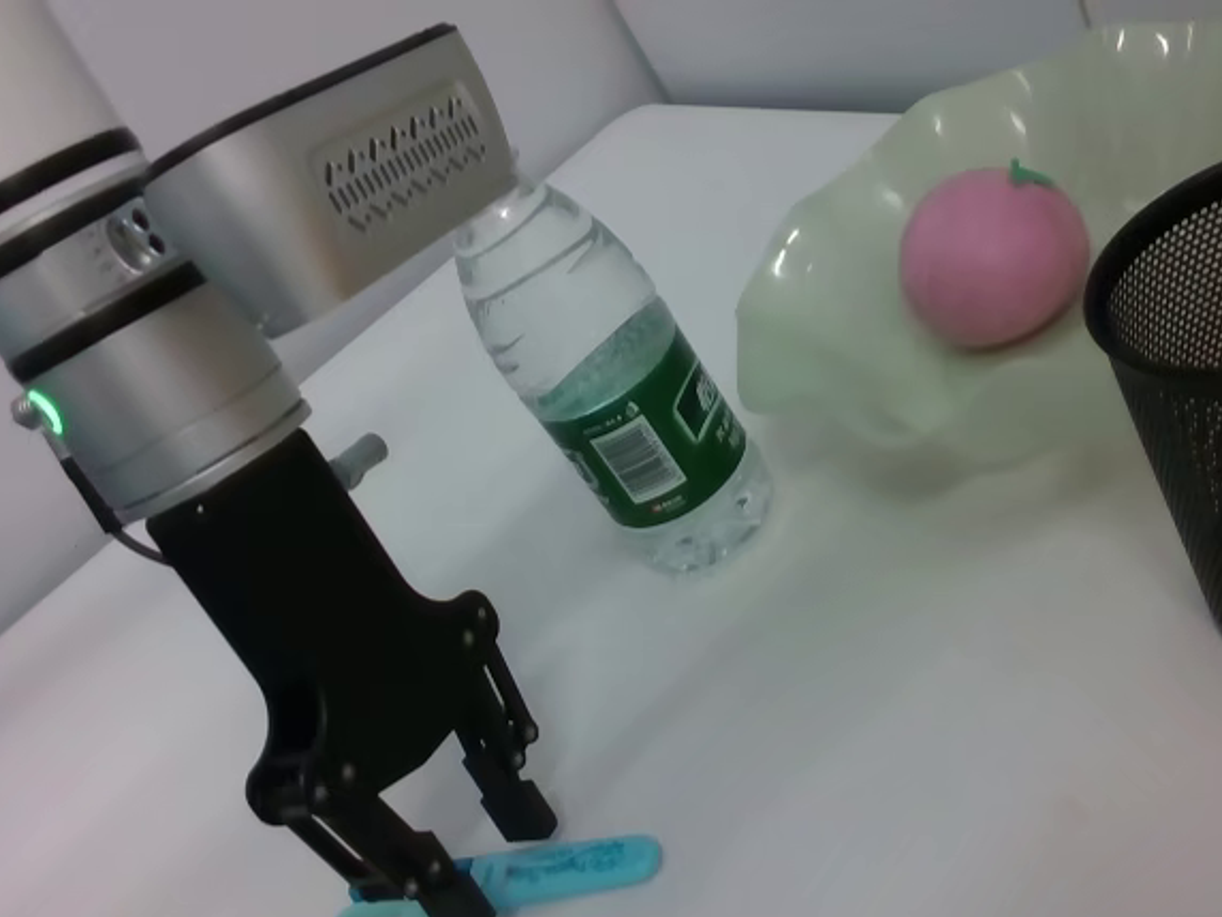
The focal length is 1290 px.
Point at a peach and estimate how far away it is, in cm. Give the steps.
Position in the image: (994, 257)
Endpoints: (906, 299), (1078, 213)
Size in the image = sqrt((1078 - 906)^2 + (299 - 213)^2) = 192 px
Actual size: about 6.5 cm
Distance from the camera = focal length * actual size / size in the image = 1290 * 6.5 / 192 = 43.7 cm
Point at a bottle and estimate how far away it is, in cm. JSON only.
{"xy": [616, 396], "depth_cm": 42.7}
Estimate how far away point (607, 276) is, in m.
0.418
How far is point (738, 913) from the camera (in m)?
0.356
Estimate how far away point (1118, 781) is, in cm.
32.6
